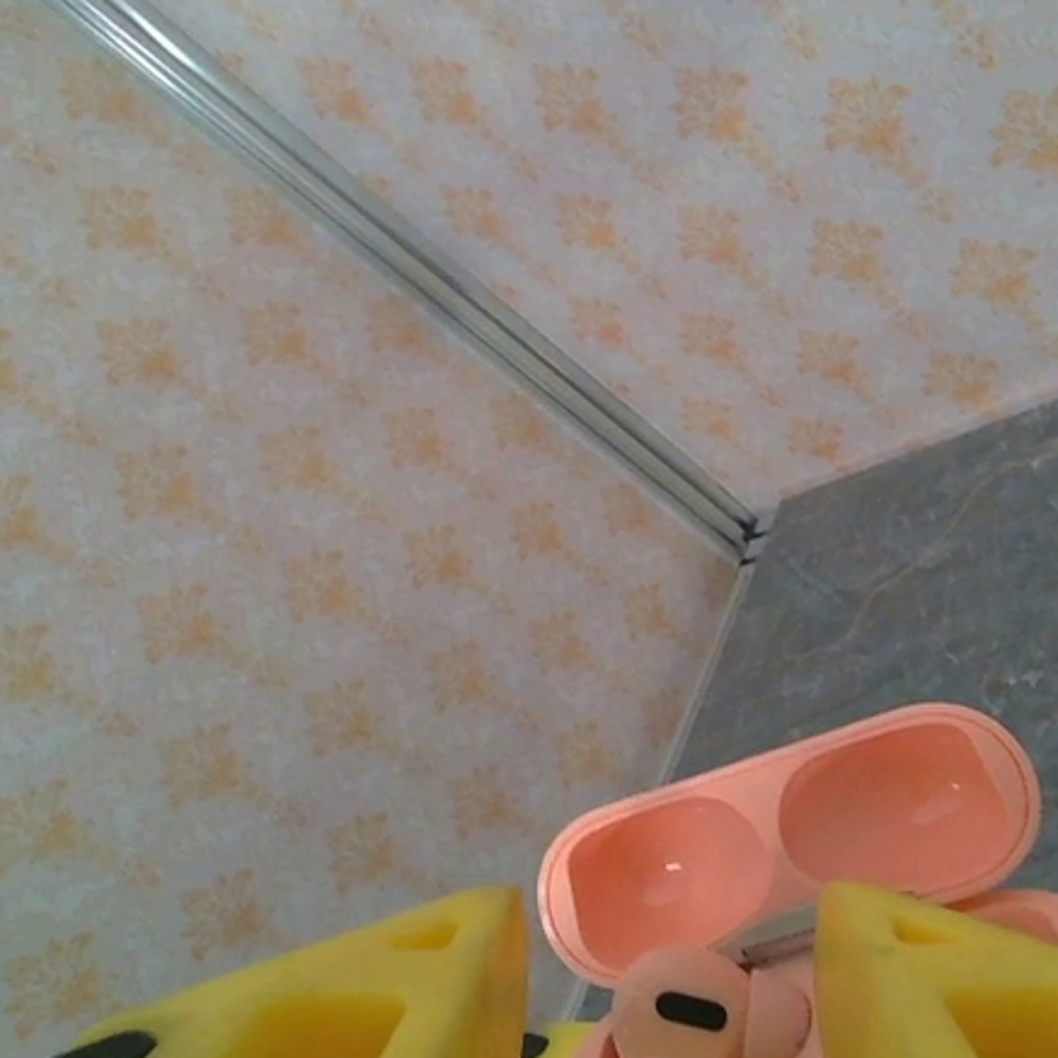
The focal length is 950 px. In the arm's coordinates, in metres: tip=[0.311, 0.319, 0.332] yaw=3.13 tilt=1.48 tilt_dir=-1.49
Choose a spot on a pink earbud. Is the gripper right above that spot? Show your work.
Pink earbud: pixel (681, 1030)
Where the gripper would land: (782, 992)
Gap right in the picture: about -0.011 m
Gap up in the picture: about -0.001 m
Picture right, in the arm's axes = (cos(yaw), sin(yaw)) = (cos(3.13), sin(3.13)) = (-1.000, 0.012)
Picture up, in the arm's axes = (-sin(yaw), cos(yaw)) = (-0.012, -1.000)
Move = gap right * picture right + gap up * picture up = -0.011 * (-1.000, 0.012) + (-0.001) * (-0.012, -1.000) = (0.011, 0.001) m
Target = tip + move = (0.311, 0.319) + (0.011, 0.001) = (0.322, 0.320) m
Length of the move = sqrt(0.011^2 + 0.001^2) = 0.011 m
Lined up (within 0.02 m)? 0.011 < 0.02, so yes
